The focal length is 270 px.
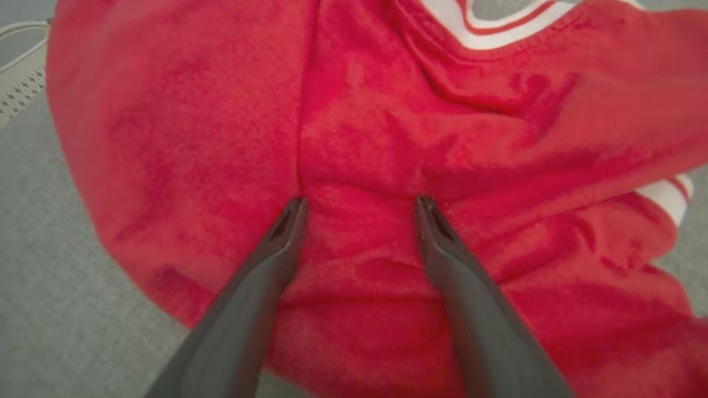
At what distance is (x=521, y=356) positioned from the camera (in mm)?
57

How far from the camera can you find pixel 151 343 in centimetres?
8.5

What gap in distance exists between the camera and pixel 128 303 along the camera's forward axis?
3.45 inches

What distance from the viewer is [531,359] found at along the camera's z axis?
0.056 meters
